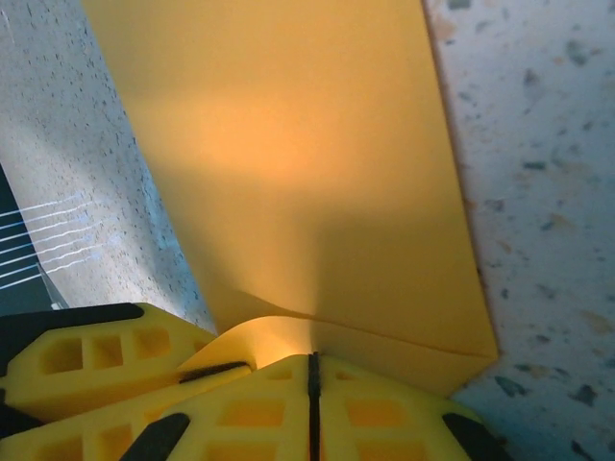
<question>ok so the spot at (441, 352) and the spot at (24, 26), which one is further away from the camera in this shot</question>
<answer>the spot at (24, 26)</answer>
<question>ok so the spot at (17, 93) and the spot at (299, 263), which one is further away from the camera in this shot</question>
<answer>the spot at (17, 93)</answer>
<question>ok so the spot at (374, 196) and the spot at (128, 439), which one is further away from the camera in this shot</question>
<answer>the spot at (128, 439)</answer>
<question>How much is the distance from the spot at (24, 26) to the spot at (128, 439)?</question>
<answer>20.6cm</answer>
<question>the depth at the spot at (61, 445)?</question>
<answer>8.6cm</answer>
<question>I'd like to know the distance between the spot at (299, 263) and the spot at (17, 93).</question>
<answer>28.3cm</answer>
